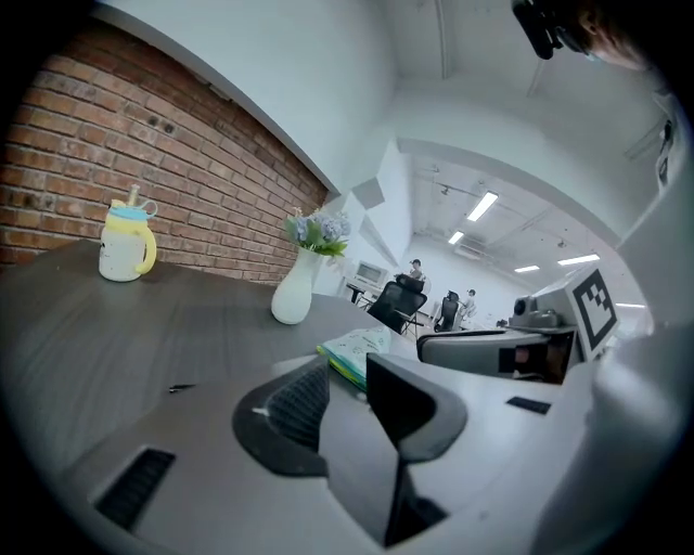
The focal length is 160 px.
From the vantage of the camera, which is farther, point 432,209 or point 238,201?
point 432,209

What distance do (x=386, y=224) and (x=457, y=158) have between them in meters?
1.45

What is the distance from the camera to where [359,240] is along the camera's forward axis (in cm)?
217.6

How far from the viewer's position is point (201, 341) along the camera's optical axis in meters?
0.21

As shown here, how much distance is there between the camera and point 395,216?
2.80 m

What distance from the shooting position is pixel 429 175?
2.69 metres

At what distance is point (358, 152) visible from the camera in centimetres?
112.9

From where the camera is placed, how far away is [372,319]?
748 millimetres

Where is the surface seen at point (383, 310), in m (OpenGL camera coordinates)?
(0.379, -0.366, -1.726)

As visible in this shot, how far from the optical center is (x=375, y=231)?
2.21 metres

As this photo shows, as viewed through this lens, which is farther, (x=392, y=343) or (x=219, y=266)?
(x=219, y=266)

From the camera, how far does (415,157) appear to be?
7.820 ft

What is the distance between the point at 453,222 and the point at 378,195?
4.04 m

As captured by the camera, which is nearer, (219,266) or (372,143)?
(219,266)

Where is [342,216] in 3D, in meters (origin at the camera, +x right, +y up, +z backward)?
(-0.014, 0.140, -0.365)

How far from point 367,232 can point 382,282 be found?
73.8 cm

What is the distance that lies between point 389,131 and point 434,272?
191.51 inches
